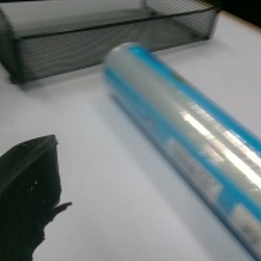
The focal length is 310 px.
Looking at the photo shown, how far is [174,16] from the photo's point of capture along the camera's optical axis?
39.9 centimetres

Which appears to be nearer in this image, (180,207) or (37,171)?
(37,171)

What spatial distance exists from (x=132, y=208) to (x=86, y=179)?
0.05 metres

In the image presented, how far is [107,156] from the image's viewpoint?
27.3 cm

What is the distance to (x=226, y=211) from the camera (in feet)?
0.66

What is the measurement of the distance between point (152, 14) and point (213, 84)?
9.54 inches

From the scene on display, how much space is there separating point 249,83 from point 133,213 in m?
0.27

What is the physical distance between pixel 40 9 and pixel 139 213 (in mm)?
426

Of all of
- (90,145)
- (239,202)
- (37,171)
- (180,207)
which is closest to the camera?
(37,171)

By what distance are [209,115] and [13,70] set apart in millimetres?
215

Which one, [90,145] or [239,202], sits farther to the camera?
[90,145]

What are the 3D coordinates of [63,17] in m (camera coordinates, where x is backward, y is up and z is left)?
(-0.518, 0.186, 0.108)

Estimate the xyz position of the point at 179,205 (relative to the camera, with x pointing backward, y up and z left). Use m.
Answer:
(-0.236, -0.059, -0.038)

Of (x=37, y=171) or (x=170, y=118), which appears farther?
(x=170, y=118)

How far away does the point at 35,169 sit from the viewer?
3.03 inches

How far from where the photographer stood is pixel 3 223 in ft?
0.21

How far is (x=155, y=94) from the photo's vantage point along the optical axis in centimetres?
26.1

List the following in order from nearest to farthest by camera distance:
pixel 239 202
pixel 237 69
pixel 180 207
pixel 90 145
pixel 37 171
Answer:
1. pixel 37 171
2. pixel 239 202
3. pixel 180 207
4. pixel 90 145
5. pixel 237 69

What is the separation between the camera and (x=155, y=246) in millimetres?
208

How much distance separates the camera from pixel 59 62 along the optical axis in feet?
1.12

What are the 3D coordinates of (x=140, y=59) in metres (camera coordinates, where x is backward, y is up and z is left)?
(-0.291, 0.067, -0.011)

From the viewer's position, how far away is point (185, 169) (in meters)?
0.23

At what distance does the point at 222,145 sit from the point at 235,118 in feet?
0.45
